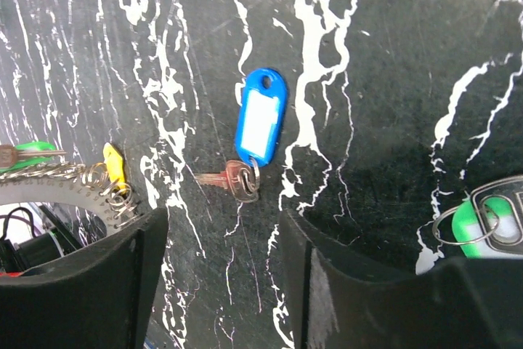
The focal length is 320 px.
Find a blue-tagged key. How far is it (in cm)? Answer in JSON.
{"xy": [264, 94], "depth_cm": 14.3}
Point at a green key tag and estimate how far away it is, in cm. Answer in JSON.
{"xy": [33, 160], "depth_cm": 23.1}
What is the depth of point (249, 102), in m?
0.150
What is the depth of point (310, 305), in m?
0.088
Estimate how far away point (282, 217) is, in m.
0.134
